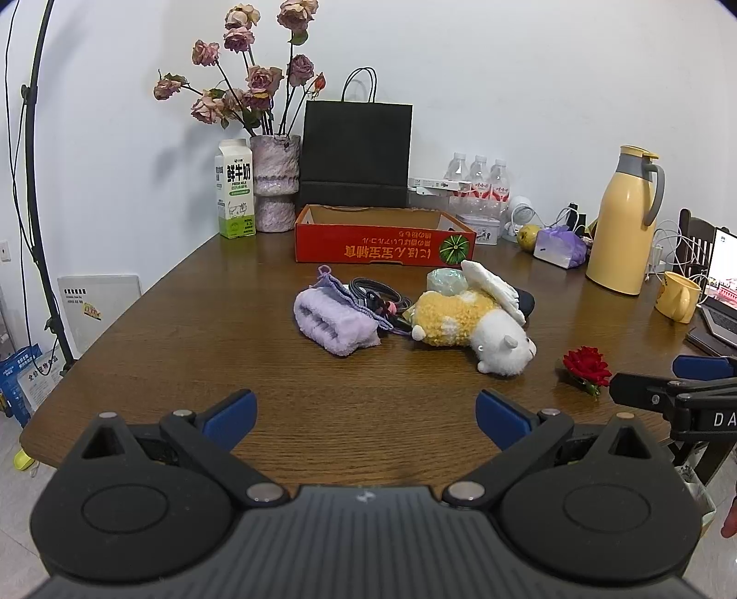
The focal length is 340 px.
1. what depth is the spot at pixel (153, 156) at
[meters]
Somewhere near 0.780 m.
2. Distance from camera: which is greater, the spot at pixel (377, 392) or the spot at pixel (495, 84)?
The spot at pixel (495, 84) is the more distant one.
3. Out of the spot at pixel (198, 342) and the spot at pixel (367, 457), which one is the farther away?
It's the spot at pixel (198, 342).
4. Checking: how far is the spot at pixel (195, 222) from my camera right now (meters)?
Close to 0.877 m.
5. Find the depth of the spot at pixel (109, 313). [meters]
It's roughly 0.955 m from the lens.
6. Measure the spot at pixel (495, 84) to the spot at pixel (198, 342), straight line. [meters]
That's roughly 0.956 m.
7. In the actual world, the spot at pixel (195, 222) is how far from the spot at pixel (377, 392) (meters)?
Around 0.829 m, point to point.
